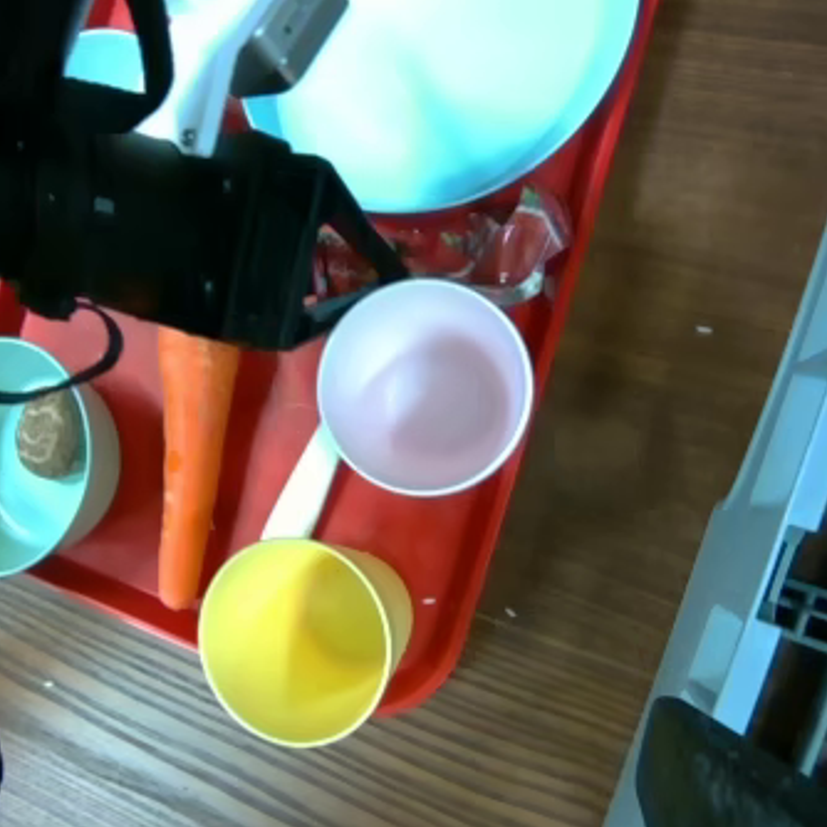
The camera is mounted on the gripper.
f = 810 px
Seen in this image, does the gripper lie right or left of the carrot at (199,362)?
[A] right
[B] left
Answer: [A] right
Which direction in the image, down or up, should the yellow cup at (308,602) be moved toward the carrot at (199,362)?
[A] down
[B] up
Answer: [B] up
